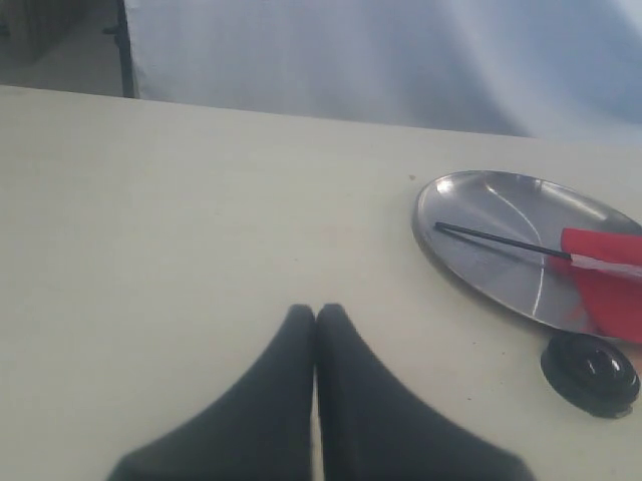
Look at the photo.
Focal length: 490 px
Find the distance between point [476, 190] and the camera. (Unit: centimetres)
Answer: 57.6 cm
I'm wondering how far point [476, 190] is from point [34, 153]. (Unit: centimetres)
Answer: 47.9 cm
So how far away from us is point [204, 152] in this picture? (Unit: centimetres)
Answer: 56.9 cm
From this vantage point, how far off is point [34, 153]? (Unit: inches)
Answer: 20.0 in
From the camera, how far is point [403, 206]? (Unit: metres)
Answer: 0.540 m
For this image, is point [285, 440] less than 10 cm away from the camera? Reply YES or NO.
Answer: YES
